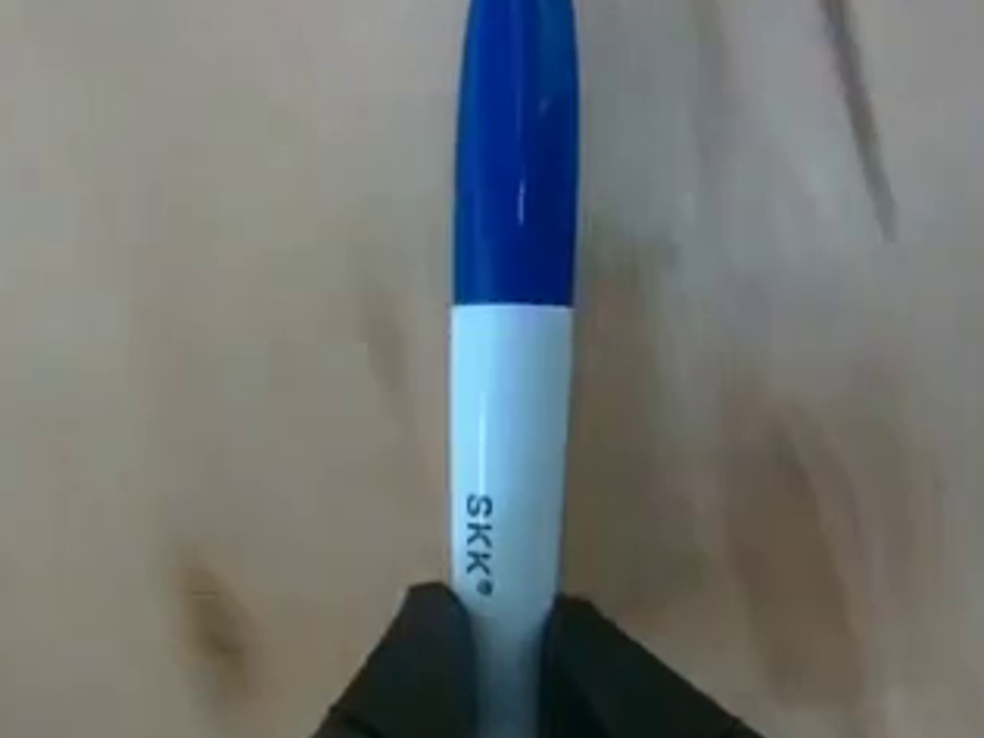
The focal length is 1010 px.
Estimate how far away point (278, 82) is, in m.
0.104
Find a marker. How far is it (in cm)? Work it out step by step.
Pixel: (518, 76)
Edge pixels: (449, 357), (567, 361)
Size in the image = √((567 − 449)² + (361 − 357)²) = 118 px
Actual size ≈ 1.1 cm
Distance from the camera = focal length × actual size / size in the image = 1010 × 1.1 / 118 = 9.4 cm
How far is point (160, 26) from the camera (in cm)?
10.4
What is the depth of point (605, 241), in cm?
10.1
